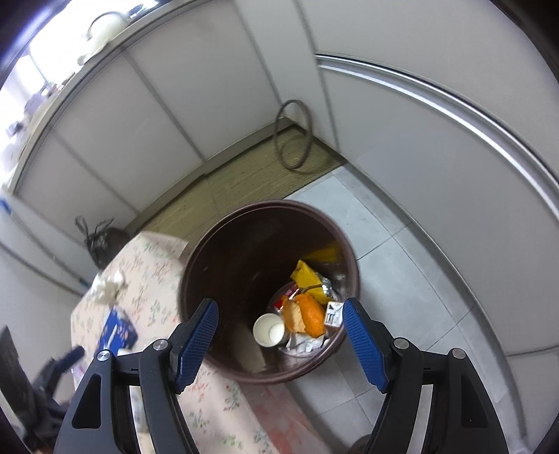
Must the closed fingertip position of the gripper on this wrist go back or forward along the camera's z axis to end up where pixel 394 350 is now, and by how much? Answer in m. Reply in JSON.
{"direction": "back", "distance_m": 0.062}

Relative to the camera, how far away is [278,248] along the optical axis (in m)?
0.413

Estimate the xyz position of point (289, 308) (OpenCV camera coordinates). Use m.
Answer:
(0.018, 0.138, 0.453)

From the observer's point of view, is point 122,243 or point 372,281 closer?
point 372,281

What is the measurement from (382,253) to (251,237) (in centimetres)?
34.1

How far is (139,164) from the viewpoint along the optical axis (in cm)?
68.4

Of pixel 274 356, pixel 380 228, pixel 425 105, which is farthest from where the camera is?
pixel 380 228

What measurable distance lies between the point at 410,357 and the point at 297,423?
14.11 inches

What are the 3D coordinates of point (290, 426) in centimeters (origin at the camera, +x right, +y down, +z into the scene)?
(1.5, 30.1, 26.1)

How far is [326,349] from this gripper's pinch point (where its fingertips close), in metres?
0.111

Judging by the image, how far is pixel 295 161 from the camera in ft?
2.510

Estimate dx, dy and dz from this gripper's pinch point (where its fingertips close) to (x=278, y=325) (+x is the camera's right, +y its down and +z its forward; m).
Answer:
(-0.006, 0.136, 0.308)

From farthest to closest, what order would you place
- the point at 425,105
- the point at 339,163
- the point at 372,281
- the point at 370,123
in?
the point at 339,163, the point at 372,281, the point at 370,123, the point at 425,105

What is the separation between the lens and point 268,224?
0.351 metres

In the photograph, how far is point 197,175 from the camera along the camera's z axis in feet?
2.833

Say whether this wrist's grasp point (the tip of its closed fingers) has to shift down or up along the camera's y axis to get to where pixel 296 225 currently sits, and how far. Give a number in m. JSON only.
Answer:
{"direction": "up", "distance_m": 0.067}

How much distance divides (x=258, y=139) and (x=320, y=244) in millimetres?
722

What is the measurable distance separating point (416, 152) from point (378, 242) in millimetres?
278

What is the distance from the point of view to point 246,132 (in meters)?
0.814

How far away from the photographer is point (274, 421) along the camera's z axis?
0.243 m

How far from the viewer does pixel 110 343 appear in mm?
300

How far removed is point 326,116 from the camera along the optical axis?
0.517 m

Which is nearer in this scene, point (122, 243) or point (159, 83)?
point (159, 83)

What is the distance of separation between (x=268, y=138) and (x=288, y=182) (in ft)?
1.084

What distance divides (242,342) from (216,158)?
0.756 m

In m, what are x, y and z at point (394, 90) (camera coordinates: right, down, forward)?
(0.180, -0.244, 0.240)

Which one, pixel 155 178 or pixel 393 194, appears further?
pixel 155 178
